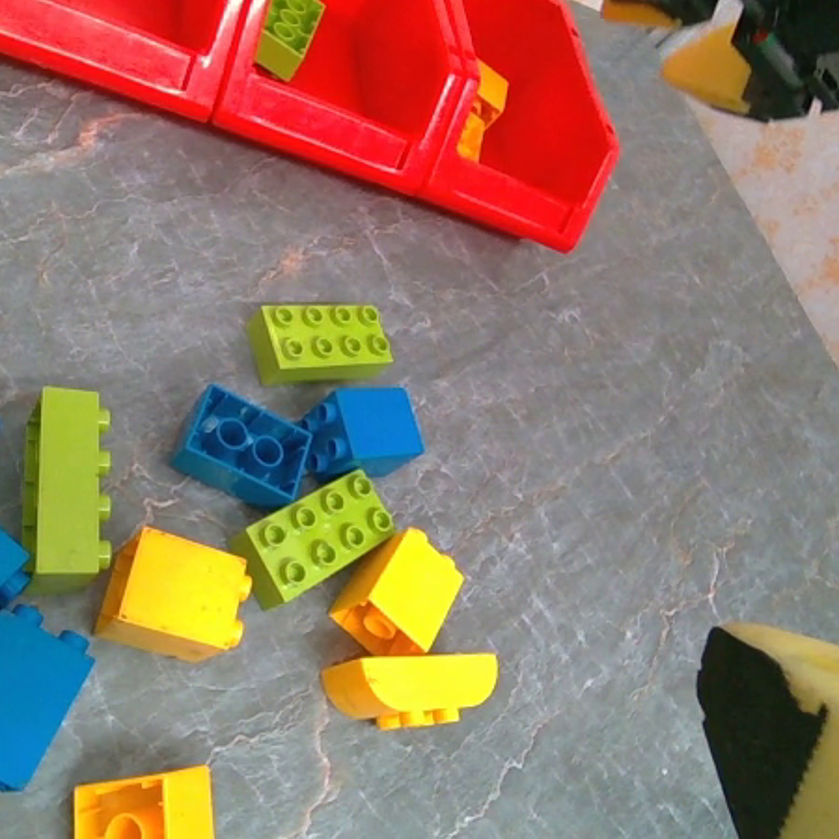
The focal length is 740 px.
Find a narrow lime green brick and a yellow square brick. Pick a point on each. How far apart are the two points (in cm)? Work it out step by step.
Narrow lime green brick: pixel (64, 508), depth ≈ 23.3 cm
Yellow square brick: pixel (176, 595), depth ≈ 23.8 cm
Offset in the image plane ≈ 4.5 cm
Depth offset = 23.8 − 23.3 = 0.5 cm
Straight-line distance = √(offset in the image plane² + depth offset²) = √(4.5² + 0.5²) = 4.5 cm
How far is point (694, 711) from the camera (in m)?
0.379
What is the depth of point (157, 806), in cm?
22.0
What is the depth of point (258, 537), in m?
0.277
